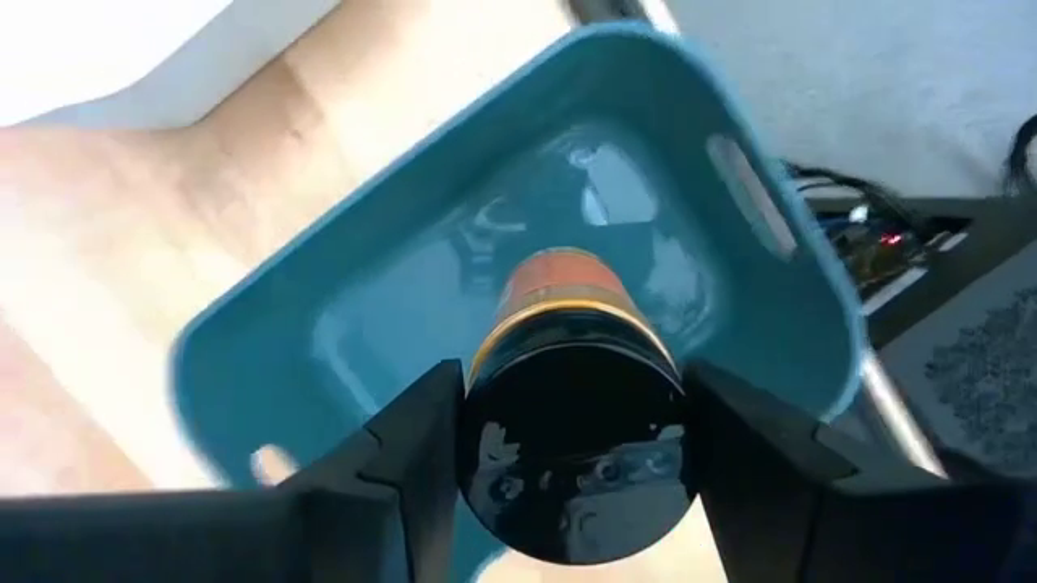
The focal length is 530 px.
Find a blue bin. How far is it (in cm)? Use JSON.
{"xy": [600, 159], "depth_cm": 22.1}
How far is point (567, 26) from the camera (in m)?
0.216
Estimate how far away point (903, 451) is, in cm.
23.0
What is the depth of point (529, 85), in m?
0.152
